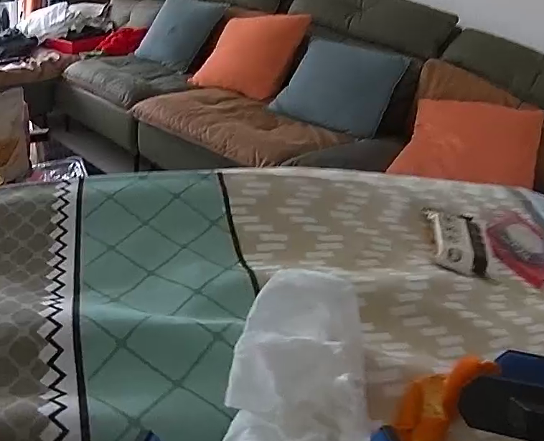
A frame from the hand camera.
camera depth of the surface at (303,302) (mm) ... 168
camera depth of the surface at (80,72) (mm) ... 1805
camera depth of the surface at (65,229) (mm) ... 205
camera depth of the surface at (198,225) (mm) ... 226
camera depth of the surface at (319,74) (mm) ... 1471
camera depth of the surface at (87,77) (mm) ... 1760
